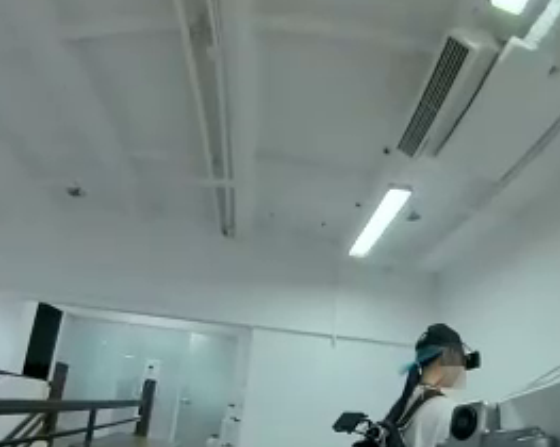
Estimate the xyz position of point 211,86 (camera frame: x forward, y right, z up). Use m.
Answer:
(2.608, -0.498, 1.127)

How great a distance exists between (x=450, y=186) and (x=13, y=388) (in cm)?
496.4

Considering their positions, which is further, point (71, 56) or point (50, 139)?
point (50, 139)

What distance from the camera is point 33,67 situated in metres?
2.251

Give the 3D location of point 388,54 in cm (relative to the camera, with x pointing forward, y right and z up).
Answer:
(227.9, 77.3, 117.1)

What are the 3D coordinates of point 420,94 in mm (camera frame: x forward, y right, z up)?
(1888, 803, 740)

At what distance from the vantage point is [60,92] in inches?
99.39

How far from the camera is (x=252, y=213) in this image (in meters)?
4.044

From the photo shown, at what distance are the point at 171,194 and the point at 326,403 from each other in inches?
129.12

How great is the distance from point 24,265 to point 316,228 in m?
4.394

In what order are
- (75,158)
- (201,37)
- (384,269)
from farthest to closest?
(384,269) > (75,158) > (201,37)

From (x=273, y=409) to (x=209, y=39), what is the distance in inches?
151.35

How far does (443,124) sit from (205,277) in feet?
10.532

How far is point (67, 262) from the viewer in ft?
13.294

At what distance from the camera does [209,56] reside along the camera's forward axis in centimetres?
226.9

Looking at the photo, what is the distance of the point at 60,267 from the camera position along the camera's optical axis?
401.4 cm

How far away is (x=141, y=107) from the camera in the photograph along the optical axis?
284.2 cm

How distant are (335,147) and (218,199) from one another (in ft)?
4.814

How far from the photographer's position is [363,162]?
3241mm

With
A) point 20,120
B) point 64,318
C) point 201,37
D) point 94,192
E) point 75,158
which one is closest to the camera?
point 201,37

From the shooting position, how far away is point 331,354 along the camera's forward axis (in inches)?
154.63

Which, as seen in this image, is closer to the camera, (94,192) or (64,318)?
(94,192)

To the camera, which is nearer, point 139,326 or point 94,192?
point 94,192
